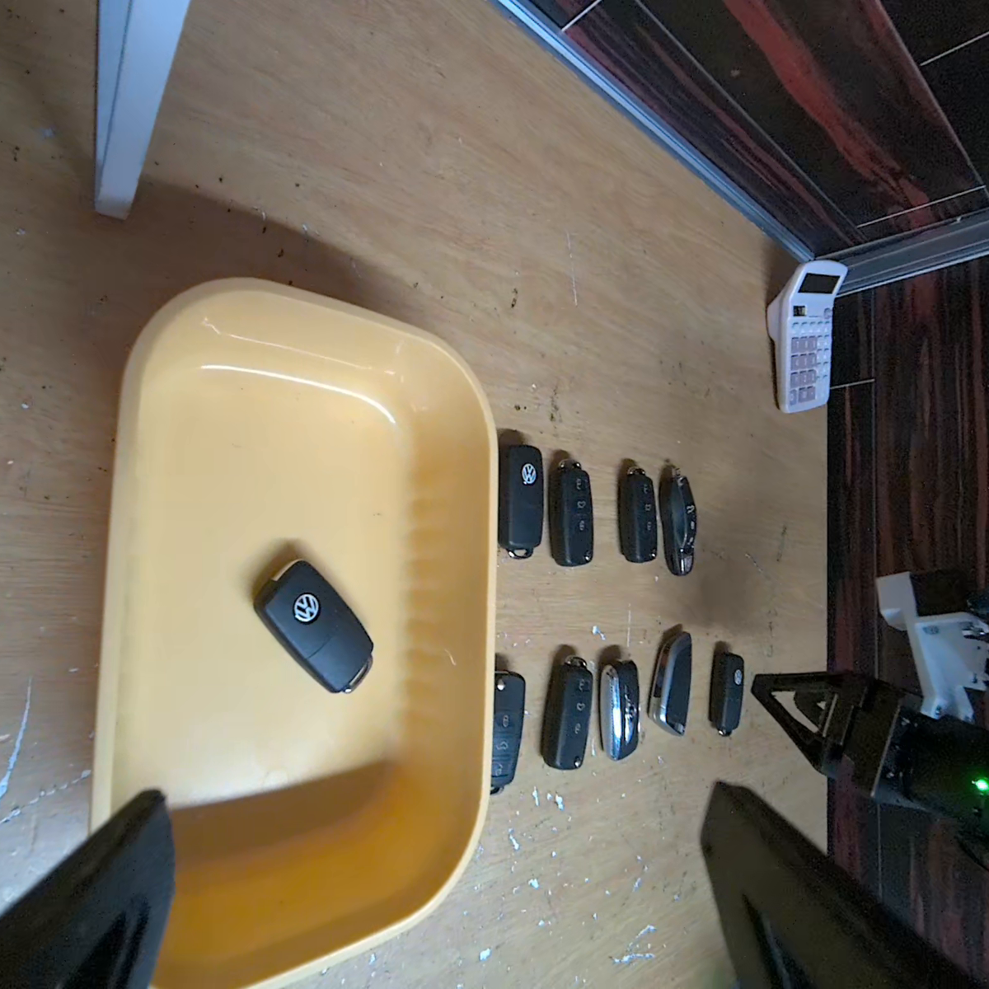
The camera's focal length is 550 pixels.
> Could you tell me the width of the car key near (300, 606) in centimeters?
3.4
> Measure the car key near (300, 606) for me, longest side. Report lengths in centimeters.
6.6
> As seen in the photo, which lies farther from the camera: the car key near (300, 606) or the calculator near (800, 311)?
calculator
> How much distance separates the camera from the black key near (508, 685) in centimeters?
34.7
